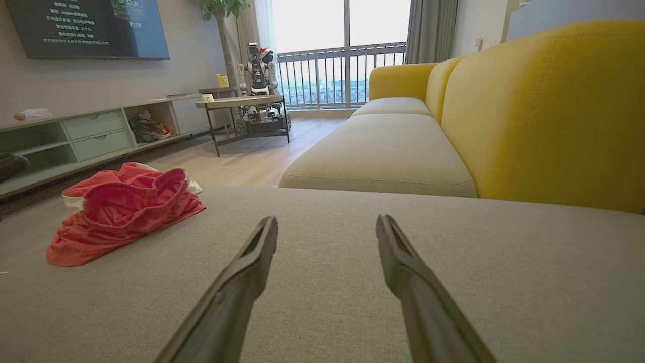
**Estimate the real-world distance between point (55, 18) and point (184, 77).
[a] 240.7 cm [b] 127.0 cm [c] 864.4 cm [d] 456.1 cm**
b

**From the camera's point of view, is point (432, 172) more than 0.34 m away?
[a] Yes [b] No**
a

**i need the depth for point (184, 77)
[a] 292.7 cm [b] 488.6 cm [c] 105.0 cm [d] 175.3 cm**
a

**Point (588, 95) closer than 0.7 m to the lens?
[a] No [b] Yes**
b

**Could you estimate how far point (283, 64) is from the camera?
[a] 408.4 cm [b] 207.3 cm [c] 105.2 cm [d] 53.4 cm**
a

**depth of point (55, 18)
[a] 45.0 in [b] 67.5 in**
b

